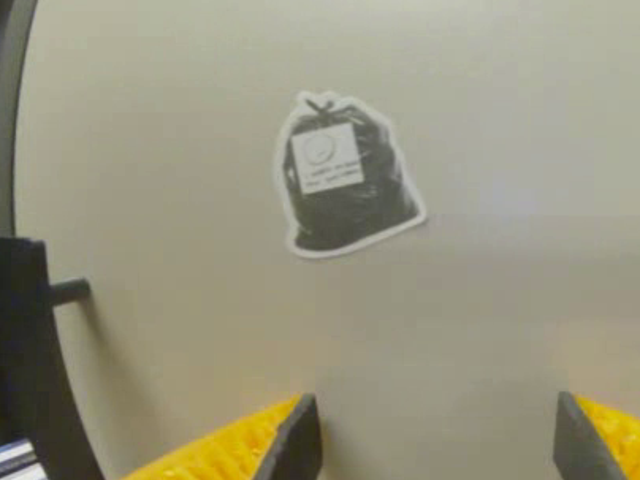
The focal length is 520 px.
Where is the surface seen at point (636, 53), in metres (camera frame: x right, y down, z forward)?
(0.088, -0.062, 0.119)

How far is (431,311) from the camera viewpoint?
142 mm

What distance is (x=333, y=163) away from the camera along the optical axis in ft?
0.487

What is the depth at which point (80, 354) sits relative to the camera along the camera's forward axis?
184 millimetres

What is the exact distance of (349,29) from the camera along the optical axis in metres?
0.145

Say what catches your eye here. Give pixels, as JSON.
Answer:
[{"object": "black handle", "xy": [21, 312]}, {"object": "small card", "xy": [5, 469]}]

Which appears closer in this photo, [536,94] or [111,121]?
[536,94]

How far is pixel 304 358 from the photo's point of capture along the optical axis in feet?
0.507

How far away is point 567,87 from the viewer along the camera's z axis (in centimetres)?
12.7

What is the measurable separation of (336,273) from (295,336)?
26mm

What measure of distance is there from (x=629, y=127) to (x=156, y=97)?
0.151m

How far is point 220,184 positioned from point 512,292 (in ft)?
0.309

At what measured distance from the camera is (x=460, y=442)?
0.465ft

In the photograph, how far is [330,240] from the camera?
0.150 meters

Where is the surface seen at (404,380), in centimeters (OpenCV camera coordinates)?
(2.3, 4.7, 14.6)

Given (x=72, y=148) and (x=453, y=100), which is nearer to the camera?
(x=453, y=100)
